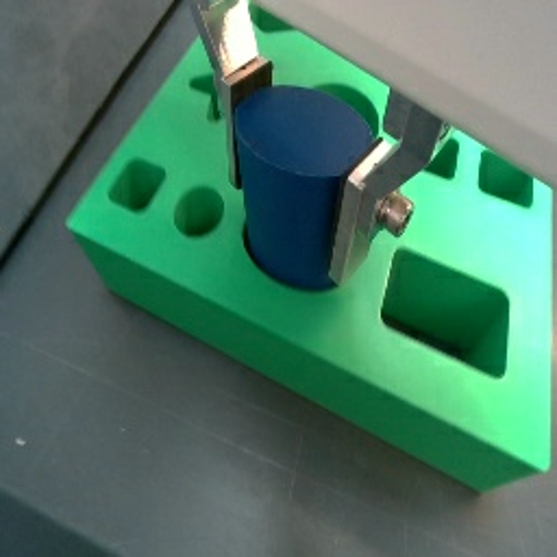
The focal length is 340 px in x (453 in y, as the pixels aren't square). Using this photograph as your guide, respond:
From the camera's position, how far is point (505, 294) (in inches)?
6.28

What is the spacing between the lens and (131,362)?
0.670 feet

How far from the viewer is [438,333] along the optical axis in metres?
0.20

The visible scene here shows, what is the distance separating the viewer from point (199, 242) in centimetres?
17.6

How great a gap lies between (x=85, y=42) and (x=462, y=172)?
306mm

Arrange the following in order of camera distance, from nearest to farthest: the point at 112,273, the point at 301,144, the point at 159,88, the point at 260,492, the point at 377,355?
the point at 301,144, the point at 377,355, the point at 260,492, the point at 112,273, the point at 159,88

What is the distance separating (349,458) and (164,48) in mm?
325

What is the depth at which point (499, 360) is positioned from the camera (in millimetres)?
154

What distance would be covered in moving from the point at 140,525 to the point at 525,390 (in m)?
0.18

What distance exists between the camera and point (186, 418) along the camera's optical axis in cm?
18.9

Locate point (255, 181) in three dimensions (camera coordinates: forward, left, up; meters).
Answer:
(0.126, 0.006, 0.028)

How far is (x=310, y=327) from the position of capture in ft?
0.51

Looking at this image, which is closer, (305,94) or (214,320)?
(305,94)

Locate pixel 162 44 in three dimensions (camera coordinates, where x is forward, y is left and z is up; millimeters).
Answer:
(339, 110, 178)

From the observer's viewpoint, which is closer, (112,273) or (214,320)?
(214,320)

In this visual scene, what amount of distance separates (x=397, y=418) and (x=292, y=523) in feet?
0.21

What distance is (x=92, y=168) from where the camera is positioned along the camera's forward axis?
0.891ft

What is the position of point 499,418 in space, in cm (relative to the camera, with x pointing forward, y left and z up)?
(13.6, -9.2, -4.2)

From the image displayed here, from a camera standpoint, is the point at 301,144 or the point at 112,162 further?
the point at 112,162

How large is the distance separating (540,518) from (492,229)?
108 mm

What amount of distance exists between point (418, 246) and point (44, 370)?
220 millimetres

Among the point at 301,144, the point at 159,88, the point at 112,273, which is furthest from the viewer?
the point at 159,88

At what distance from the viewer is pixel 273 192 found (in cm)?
12.3
